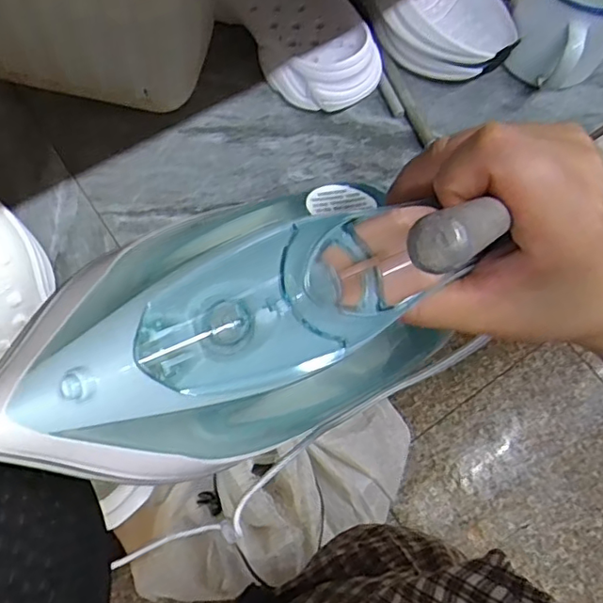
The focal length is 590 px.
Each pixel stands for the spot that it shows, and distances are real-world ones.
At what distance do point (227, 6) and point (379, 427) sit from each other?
32.77 inches

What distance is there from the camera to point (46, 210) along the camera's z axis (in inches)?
18.77

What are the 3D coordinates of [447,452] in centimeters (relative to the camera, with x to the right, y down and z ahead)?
(33.4, 34.7, 137.6)

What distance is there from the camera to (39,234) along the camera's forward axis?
469 millimetres

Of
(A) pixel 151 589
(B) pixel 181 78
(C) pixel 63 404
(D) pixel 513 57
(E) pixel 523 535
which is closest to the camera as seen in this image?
(C) pixel 63 404

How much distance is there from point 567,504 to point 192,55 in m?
1.283

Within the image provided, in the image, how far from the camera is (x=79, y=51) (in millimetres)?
441

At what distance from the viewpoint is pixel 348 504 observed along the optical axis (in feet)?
3.391

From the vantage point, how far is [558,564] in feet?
4.237

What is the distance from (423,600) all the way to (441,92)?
42.4 cm

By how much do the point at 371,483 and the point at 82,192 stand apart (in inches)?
30.55

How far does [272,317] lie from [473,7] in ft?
1.563

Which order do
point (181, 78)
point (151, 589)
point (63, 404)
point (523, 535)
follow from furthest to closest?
point (523, 535) > point (151, 589) > point (181, 78) > point (63, 404)

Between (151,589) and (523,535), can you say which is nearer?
(151,589)

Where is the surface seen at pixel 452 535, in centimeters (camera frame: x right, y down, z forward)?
(32.6, 50.8, 130.4)

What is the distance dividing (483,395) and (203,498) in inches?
29.20

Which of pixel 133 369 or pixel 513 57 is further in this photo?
pixel 513 57

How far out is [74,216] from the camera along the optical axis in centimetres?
47.8

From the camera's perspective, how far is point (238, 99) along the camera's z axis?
21.11 inches

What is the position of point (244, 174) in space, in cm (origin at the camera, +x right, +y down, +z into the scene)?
(-4.9, -10.9, 50.5)

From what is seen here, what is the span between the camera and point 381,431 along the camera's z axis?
45.53 inches

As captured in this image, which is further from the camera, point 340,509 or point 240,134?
point 340,509

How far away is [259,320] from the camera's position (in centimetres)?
17.6
